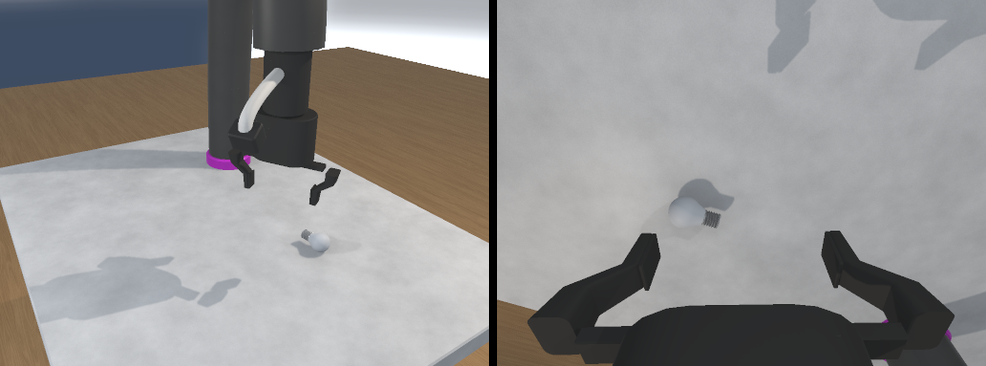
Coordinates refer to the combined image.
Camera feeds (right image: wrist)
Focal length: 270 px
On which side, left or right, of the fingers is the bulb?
left
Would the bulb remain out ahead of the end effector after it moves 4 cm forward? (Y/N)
Y
